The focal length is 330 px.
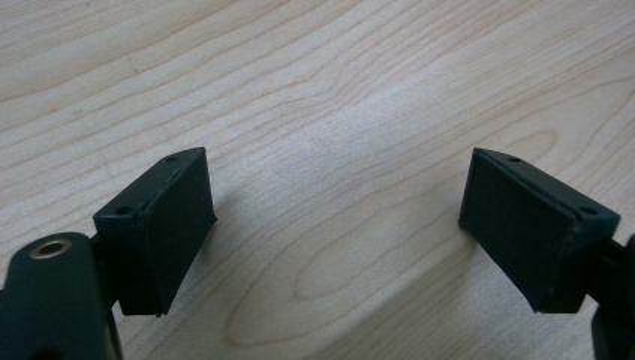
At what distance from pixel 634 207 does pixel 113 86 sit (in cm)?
18.4

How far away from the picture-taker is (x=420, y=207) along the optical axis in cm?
10.3

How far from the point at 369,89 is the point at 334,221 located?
0.052m

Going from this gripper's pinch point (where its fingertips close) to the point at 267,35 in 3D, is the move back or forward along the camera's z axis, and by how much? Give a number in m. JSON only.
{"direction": "forward", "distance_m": 0.023}

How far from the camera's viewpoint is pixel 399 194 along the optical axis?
105 mm

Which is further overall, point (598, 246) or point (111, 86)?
point (111, 86)

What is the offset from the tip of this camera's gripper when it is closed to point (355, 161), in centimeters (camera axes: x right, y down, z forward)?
(0.8, -0.2, 0.1)

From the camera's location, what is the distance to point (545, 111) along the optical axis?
118 mm

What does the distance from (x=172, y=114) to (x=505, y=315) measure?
0.405 ft

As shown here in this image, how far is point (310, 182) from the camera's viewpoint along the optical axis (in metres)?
0.106

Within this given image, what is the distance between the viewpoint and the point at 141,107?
11.6cm

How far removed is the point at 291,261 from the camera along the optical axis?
9.6cm

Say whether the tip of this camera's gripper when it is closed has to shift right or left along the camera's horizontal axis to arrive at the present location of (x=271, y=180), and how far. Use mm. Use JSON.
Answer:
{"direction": "left", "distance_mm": 20}

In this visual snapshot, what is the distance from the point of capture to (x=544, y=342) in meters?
0.088

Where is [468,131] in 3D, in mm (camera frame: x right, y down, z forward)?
(53, -17, 114)

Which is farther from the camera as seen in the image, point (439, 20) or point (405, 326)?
point (439, 20)

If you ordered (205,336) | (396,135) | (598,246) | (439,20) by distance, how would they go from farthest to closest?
(439,20)
(396,135)
(205,336)
(598,246)

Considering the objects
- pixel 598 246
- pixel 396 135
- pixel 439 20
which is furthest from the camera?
pixel 439 20

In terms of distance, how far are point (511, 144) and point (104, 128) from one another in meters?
0.142

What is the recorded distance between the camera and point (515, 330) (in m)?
0.089

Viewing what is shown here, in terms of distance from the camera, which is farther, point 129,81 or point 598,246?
point 129,81

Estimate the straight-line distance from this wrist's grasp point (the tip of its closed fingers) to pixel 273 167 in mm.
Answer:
19

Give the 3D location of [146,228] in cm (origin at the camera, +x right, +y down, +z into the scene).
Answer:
(-3.2, 0.9, 6.1)

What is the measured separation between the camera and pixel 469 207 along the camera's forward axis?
9.2 cm

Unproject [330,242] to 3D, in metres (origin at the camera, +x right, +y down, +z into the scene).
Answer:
(0.004, 0.019, 0.098)

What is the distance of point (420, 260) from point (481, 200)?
0.082 ft
